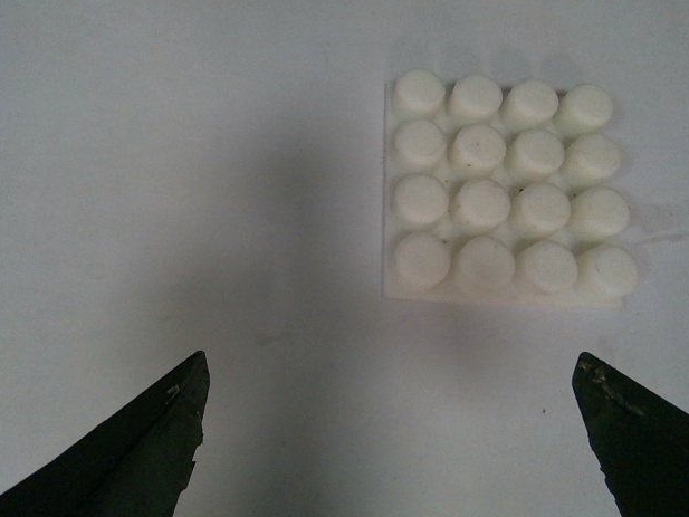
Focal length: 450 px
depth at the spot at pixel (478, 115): 10 inches
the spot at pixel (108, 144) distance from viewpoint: 9 inches
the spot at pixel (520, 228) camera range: 9 inches
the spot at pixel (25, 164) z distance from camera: 9 inches
